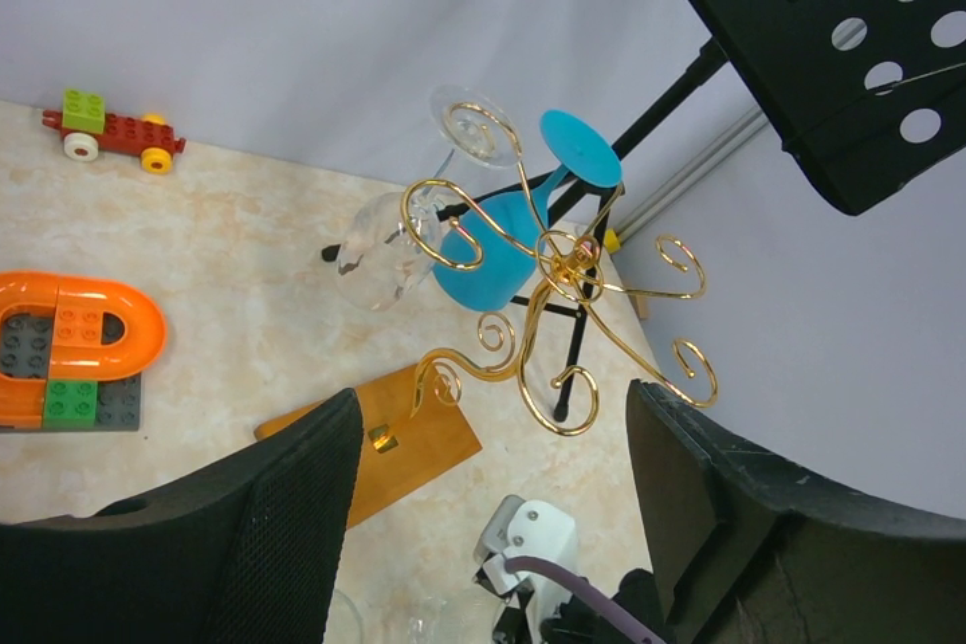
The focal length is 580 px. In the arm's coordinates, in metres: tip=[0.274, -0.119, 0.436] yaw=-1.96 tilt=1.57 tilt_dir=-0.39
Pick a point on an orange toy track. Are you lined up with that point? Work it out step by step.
Orange toy track: pixel (0, 399)
Spot straight below the gripper: below the image
Gap right in the image ~ -0.177 m
Gap up in the image ~ 0.141 m
Image right, in the arm's axes = (cos(yaw), sin(yaw)) = (cos(-1.96), sin(-1.96)) = (-0.379, -0.925)
Image up, in the arm's axes = (-sin(yaw), cos(yaw)) = (0.925, -0.379)
Move = gap right * image right + gap up * image up = -0.177 * (-0.379, -0.925) + 0.141 * (0.925, -0.379) = (0.198, 0.110) m
Target = tip + move = (0.274, -0.119) + (0.198, 0.110) = (0.472, -0.009) m
Length of the move = sqrt(0.198**2 + 0.110**2) = 0.227 m
Lined up (within 0.02 m)? 0.227 >= 0.02, so no
